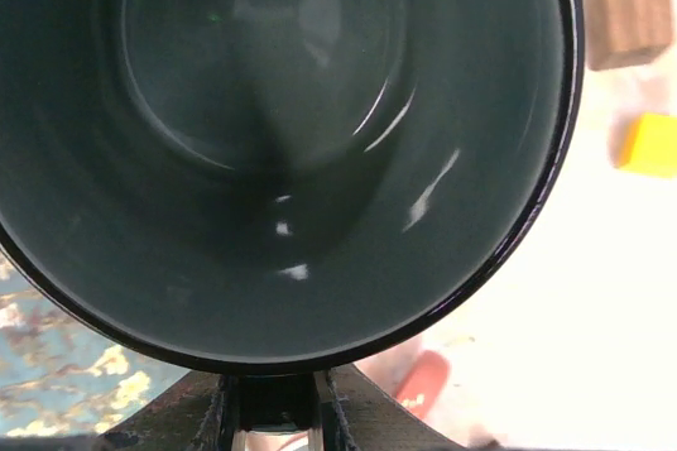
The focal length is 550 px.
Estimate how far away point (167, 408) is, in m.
0.09
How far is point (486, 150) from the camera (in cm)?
9.5
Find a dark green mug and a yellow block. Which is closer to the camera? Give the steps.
Dark green mug: pixel (257, 125), depth ≈ 13.6 cm
Yellow block: pixel (662, 138), depth ≈ 26.2 cm
Depths: 13.6 < 26.2
Closer: dark green mug
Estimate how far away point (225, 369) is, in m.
0.10
